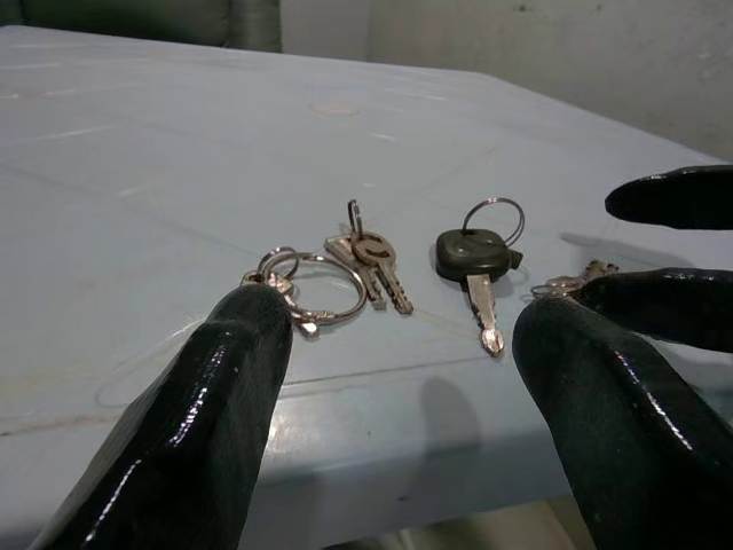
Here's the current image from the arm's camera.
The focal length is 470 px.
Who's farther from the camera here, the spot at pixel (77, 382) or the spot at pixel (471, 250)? the spot at pixel (471, 250)
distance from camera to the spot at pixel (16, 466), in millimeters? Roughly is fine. 118 mm
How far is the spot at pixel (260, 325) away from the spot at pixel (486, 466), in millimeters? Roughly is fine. 92 mm
